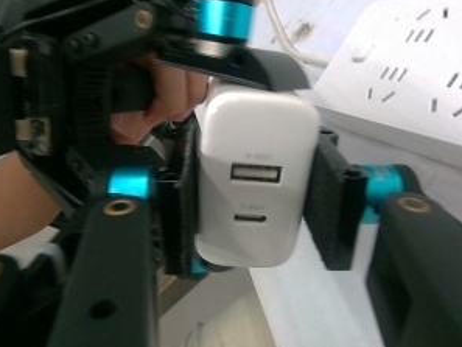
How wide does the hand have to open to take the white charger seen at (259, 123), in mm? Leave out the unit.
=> 30
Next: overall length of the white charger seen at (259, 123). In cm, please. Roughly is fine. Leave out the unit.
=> 5
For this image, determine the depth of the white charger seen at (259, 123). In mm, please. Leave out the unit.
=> 88
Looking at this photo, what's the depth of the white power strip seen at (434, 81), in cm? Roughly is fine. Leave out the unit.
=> 17
